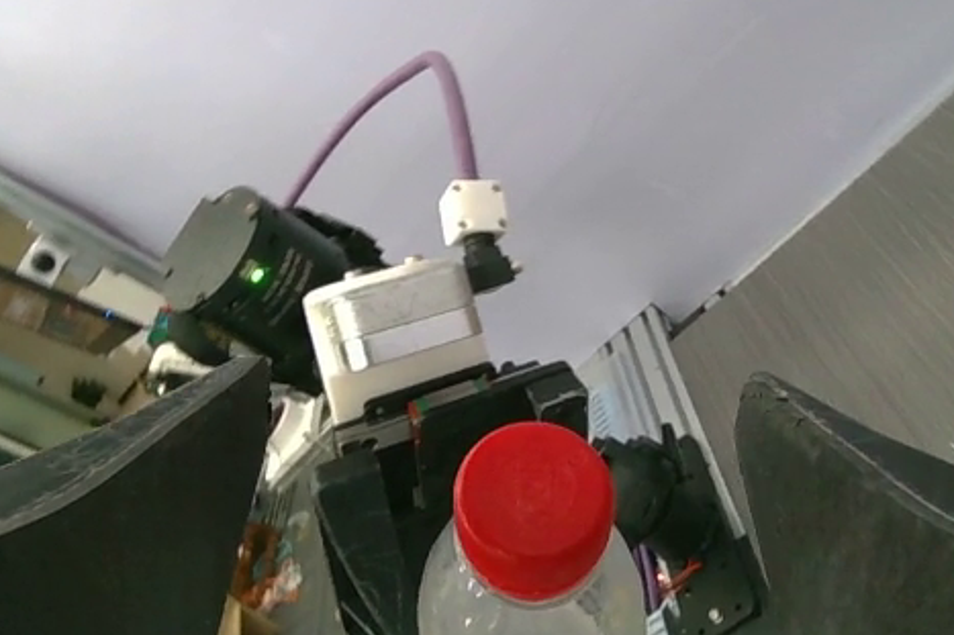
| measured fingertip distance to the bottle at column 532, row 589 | 0.04 meters |
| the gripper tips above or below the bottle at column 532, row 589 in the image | above |
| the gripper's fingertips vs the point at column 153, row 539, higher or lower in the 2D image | higher |
